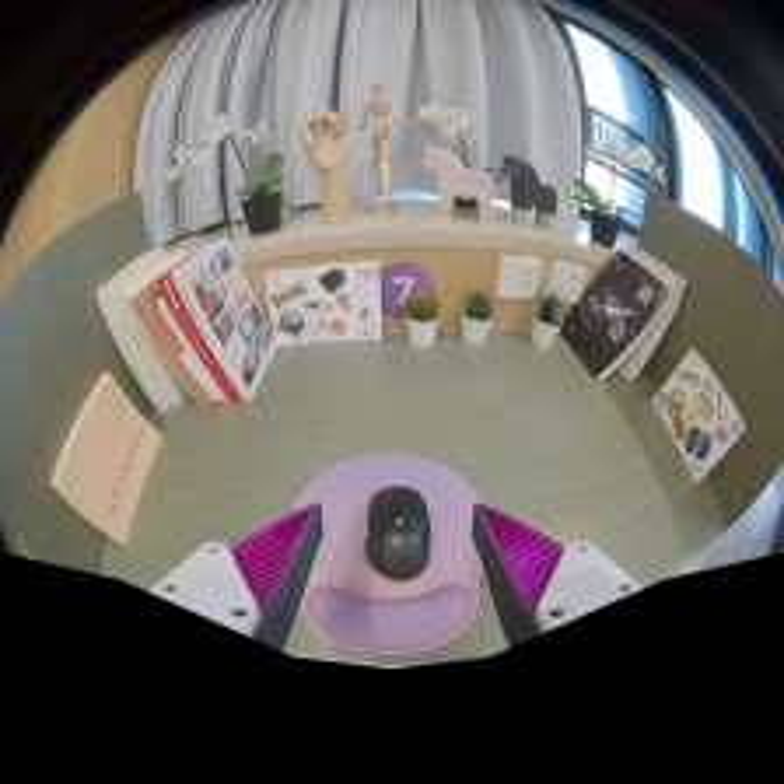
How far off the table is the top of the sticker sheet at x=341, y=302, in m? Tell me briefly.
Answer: It reaches 0.136 m.
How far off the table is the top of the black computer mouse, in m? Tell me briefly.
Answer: It reaches 0.049 m.
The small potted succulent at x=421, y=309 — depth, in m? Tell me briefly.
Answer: Close to 0.528 m.
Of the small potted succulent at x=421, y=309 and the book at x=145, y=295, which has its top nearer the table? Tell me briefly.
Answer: It's the small potted succulent.
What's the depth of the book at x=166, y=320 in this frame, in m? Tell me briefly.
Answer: 0.347 m.
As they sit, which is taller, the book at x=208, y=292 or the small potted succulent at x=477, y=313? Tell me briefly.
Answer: The book is taller.
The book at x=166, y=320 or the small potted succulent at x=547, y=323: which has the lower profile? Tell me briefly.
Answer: It's the small potted succulent.
